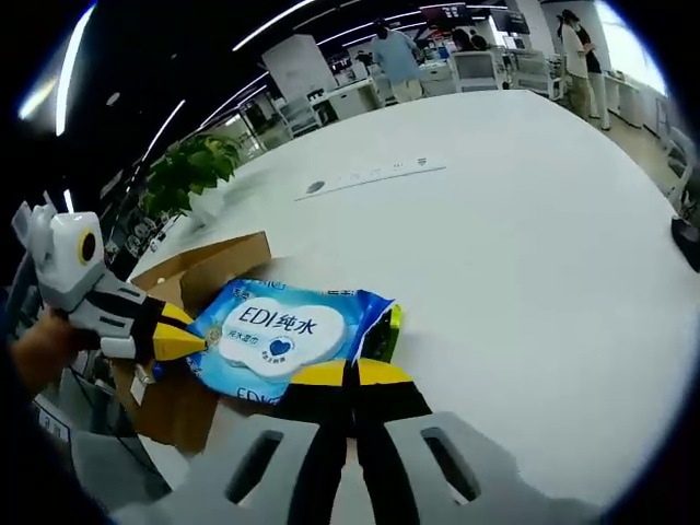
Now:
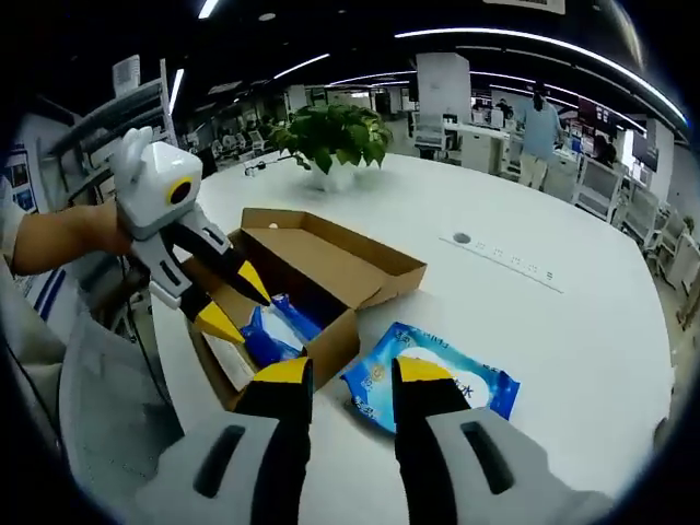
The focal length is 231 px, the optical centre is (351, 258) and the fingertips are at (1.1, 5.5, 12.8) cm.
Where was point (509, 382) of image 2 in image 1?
[370, 299]
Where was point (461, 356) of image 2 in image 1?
[298, 292]
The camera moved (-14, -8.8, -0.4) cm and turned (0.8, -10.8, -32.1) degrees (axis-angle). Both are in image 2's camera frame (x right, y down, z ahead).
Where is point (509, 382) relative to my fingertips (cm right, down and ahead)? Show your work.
Same point in image 1: (370, 299)
Lens distortion: too large to triangulate
Depth by eye ≈ 17.5 cm
Right of the camera ≈ 16.7 cm
Down from the camera ≈ 13.0 cm
Offset = (right, down, depth) - fingertips = (16.7, 13.0, 17.5) - (1.1, 5.5, 12.8) = (15.6, 7.5, 4.7) cm
If I closed now, would that point be between the fingertips? no
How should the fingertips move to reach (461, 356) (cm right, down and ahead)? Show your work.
Same point in image 1: (298, 292)
Lens distortion: too large to triangulate
Depth by eye ≈ 21.7 cm
Right of the camera ≈ 12.1 cm
Down from the camera ≈ 10.7 cm
Offset = (right, down, depth) - fingertips = (12.1, 10.7, 21.7) - (1.1, 5.5, 12.8) = (11.0, 5.2, 8.9) cm
If I closed now, would that point be between the fingertips? no
